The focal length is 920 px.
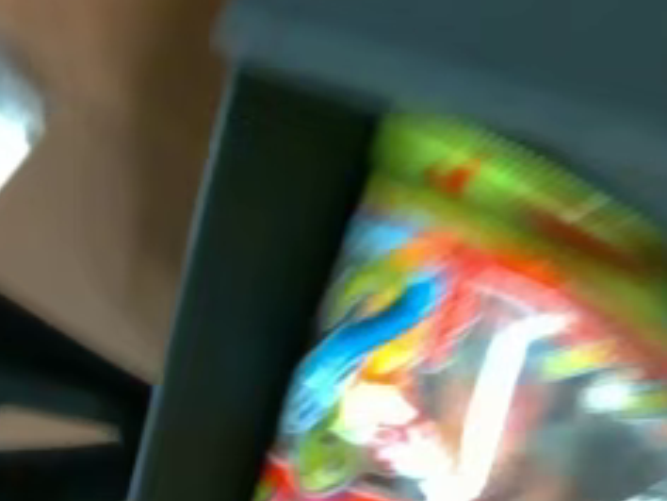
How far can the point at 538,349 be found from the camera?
0.23 m

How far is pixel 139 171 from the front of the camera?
331 millimetres

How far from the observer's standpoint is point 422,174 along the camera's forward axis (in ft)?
0.87

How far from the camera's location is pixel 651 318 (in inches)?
8.88

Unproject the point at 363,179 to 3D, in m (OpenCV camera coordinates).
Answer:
(0.010, -0.021, 0.274)

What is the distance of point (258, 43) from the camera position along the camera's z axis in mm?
215

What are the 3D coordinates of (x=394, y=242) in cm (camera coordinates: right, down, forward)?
(1.8, -0.2, 26.1)

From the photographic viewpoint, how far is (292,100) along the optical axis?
237 millimetres

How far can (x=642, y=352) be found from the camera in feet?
0.73

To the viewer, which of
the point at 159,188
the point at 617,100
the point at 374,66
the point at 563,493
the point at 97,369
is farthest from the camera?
the point at 159,188

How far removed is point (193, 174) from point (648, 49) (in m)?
0.18

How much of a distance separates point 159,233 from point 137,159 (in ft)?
0.09

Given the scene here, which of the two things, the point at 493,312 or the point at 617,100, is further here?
the point at 493,312

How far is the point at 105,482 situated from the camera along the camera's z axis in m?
0.26

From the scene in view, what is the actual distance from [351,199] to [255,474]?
8.6 cm

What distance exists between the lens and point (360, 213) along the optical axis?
273 mm

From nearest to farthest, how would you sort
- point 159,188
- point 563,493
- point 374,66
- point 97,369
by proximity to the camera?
point 374,66
point 563,493
point 97,369
point 159,188

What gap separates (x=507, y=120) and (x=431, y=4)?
1.44 inches

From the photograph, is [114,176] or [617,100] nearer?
[617,100]

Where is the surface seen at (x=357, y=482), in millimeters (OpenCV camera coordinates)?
(8, 65, 256)

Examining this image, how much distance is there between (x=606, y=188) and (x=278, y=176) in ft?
0.29

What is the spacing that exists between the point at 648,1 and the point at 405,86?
54 millimetres

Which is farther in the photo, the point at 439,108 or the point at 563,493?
the point at 563,493
